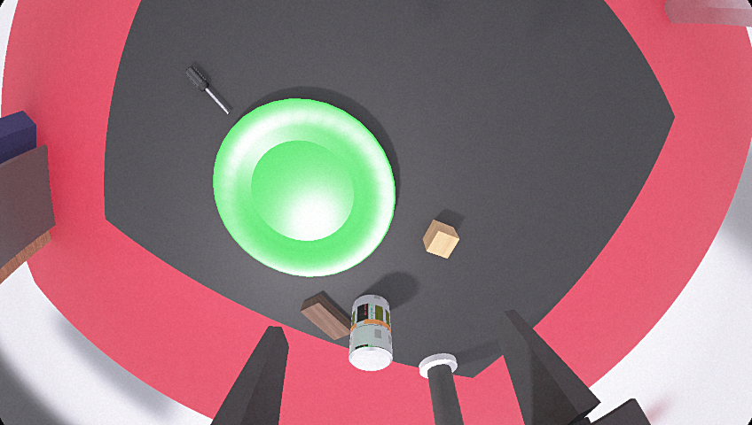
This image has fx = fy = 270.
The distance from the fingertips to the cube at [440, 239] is 26 cm.
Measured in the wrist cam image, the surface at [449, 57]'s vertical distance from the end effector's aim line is 16 cm up.
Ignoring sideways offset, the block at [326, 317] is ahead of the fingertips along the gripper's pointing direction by 25 cm.
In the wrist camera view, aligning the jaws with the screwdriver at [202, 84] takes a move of 24 cm left and 15 cm up.
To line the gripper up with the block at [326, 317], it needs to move 9 cm left.
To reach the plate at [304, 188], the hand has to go left.
